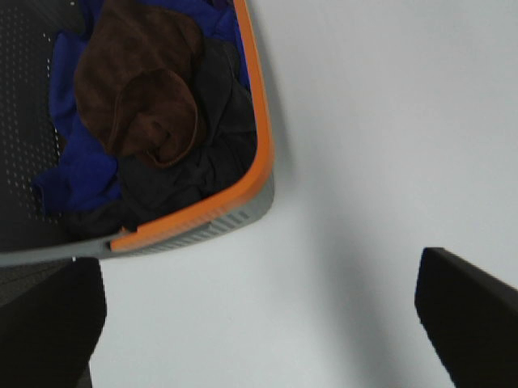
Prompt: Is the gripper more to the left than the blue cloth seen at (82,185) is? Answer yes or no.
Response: No

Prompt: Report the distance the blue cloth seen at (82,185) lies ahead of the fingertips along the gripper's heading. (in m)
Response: 0.313 metres

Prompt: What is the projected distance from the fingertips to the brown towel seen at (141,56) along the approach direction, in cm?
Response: 36.2 centimetres

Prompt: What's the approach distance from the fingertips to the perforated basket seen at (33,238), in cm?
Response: 24.4 centimetres

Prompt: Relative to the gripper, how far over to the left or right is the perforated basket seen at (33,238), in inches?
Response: Left 8.4 inches

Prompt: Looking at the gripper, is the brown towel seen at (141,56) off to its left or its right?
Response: Left

